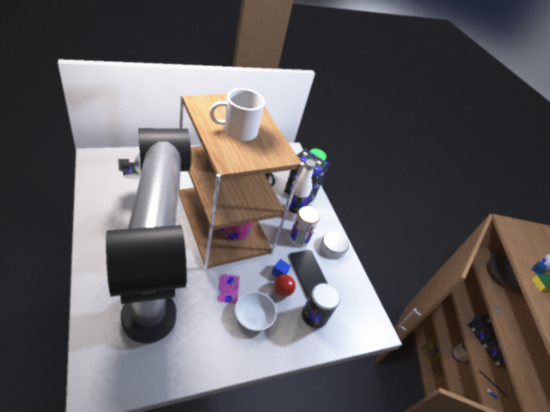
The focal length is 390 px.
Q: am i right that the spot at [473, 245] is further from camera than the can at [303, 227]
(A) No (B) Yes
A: B
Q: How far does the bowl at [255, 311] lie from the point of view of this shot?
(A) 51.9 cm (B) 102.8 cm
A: B
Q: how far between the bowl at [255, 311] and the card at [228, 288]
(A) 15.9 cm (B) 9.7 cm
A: B
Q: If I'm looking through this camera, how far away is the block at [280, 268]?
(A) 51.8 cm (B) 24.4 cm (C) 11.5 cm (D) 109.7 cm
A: D
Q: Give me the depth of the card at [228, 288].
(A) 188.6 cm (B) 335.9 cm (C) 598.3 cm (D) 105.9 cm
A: D
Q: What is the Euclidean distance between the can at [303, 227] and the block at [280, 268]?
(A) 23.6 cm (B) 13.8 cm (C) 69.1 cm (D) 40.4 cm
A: B
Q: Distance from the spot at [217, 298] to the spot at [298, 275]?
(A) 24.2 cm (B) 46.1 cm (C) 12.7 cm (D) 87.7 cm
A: A
